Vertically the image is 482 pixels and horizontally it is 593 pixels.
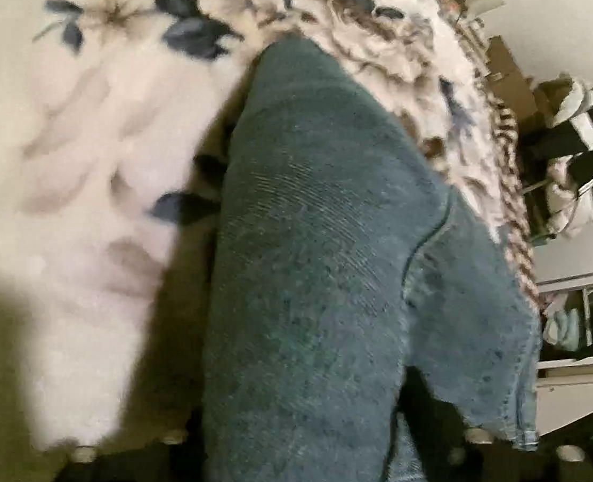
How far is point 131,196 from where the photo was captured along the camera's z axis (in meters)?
0.100

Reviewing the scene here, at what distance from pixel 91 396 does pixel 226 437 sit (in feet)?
0.151

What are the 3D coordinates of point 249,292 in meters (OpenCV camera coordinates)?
(-0.012, 0.013, 0.081)

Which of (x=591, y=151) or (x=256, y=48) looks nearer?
(x=256, y=48)

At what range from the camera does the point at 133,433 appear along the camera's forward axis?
7.9cm

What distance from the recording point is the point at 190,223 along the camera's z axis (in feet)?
0.367

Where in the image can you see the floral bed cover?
(56, 149)

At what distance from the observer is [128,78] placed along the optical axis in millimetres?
106

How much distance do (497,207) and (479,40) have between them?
54.42 inches

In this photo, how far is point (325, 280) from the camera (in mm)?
82

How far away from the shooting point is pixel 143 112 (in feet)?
0.354

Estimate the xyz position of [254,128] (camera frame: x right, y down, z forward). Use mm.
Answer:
(-15, -40, 109)

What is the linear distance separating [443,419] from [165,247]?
3.97 inches

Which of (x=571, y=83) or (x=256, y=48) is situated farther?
(x=571, y=83)

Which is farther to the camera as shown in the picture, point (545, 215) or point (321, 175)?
point (545, 215)

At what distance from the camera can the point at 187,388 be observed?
0.095 m

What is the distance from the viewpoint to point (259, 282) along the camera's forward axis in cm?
8.2

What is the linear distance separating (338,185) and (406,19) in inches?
14.39
